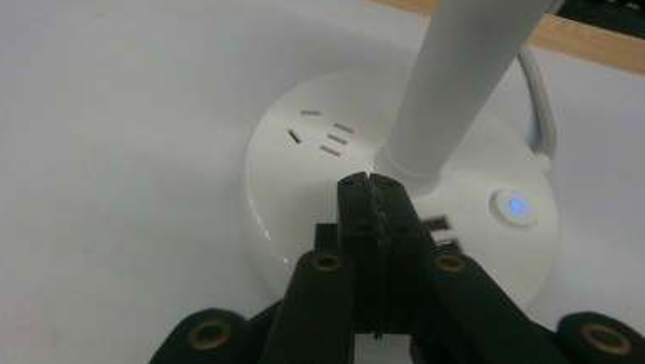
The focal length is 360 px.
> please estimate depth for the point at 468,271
Somewhere near 6.9 centimeters.
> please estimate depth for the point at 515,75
Somewhere near 22.7 centimeters.
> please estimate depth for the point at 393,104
Somewhere near 15.2 centimeters.
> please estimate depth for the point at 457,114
Somewhere near 9.9 centimeters.
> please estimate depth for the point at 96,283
Somewhere near 12.6 centimeters.
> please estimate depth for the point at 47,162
Somewhere near 15.0 centimeters.
